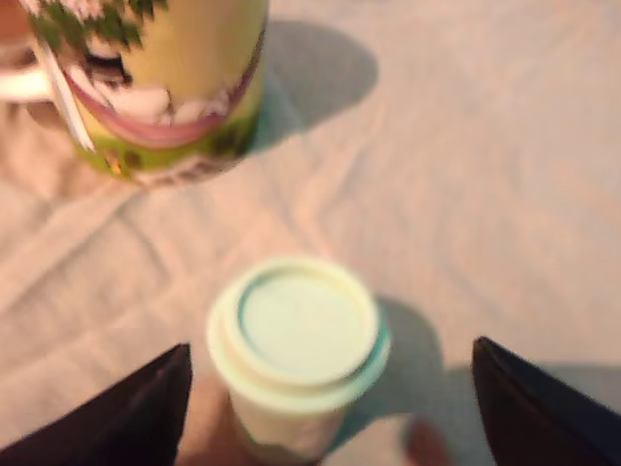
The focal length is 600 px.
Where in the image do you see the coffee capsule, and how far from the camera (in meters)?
[299, 356], 0.111 meters

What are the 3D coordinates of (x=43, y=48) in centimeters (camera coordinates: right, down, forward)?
(-7.9, -5.5, 17.7)

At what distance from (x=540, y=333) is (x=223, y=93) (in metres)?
0.12

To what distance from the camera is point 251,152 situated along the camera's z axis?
0.721 feet

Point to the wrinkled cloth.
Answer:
[514, 169]

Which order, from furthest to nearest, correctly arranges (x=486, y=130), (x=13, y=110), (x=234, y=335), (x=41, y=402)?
(x=486, y=130)
(x=13, y=110)
(x=41, y=402)
(x=234, y=335)

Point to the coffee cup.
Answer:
[149,36]

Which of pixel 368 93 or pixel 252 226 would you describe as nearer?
pixel 252 226

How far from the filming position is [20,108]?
0.22 metres

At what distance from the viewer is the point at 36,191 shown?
7.62 inches

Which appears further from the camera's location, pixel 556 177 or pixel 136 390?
pixel 556 177

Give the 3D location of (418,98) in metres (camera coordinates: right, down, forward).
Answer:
(0.046, -0.057, 0.256)

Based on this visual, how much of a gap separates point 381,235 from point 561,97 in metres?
0.13

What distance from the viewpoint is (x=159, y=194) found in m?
0.20

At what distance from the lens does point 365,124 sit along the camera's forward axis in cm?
23.9

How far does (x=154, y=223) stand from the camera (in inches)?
7.44

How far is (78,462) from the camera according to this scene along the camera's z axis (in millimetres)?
82

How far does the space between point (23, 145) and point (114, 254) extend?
6.5 centimetres

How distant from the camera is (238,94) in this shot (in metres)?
0.20

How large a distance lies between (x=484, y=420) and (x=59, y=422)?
78mm
